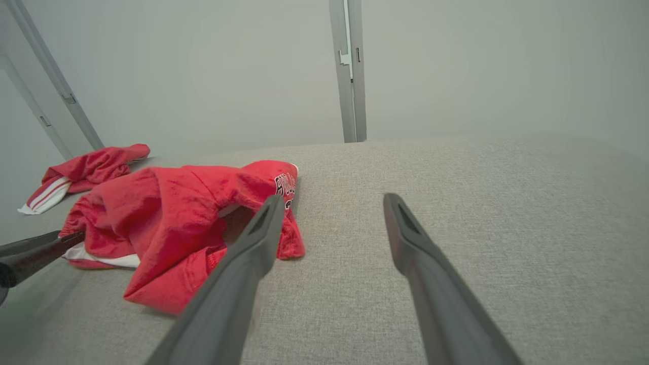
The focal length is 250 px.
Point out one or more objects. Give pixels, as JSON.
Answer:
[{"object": "garment", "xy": [167, 213]}]

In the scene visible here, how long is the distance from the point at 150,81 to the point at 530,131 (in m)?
1.074

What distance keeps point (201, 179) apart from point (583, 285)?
332 millimetres

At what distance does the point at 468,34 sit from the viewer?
1.830 feet

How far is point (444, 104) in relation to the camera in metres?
0.638

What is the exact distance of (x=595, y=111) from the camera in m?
0.581

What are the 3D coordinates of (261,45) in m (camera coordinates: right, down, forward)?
(-0.160, -0.349, 0.640)

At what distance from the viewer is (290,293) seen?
0.204m

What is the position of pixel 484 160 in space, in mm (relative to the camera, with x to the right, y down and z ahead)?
(219, -27, 336)

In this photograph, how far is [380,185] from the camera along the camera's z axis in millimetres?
311

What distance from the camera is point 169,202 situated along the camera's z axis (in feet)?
0.696

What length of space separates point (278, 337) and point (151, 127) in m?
0.886

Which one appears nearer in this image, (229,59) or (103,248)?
(103,248)

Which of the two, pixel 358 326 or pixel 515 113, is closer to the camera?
pixel 358 326

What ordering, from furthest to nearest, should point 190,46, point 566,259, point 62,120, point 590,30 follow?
point 62,120, point 190,46, point 590,30, point 566,259

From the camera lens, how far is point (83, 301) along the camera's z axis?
0.220 meters

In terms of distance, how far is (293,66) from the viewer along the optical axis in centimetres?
65.2

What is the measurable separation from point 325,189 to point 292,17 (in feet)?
1.641
